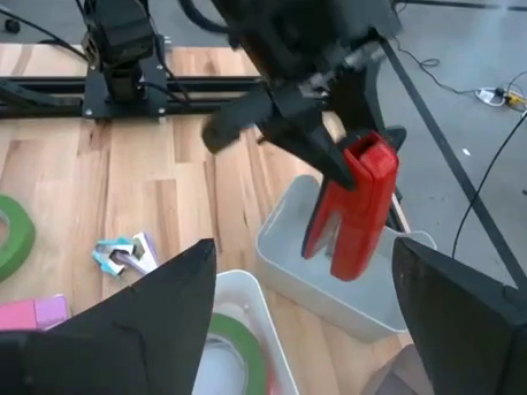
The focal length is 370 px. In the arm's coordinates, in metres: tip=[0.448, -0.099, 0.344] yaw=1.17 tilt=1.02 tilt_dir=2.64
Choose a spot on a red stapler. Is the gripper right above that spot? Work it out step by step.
Red stapler: pixel (356, 206)
Going straight down, the gripper lands: below the picture
Gap right in the picture ≈ 0.075 m
Gap up in the picture ≈ 0.117 m
Picture right, in the arm's axes = (cos(yaw), sin(yaw)) = (cos(1.17), sin(1.17)) = (0.390, 0.921)
Picture up, in the arm's axes = (-sin(yaw), cos(yaw)) = (-0.921, 0.390)
Move = gap right × picture right + gap up × picture up = 0.075 × (0.390, 0.921) + 0.117 × (-0.921, 0.390) = (-0.079, 0.115) m
New position = tip + move = (0.448, -0.099) + (-0.079, 0.115) = (0.369, 0.016) m
Length of the move = √((-0.079)² + 0.115²) = 0.140 m
Lined up (within 0.02 m)? 0.140 ≥ 0.02, so no
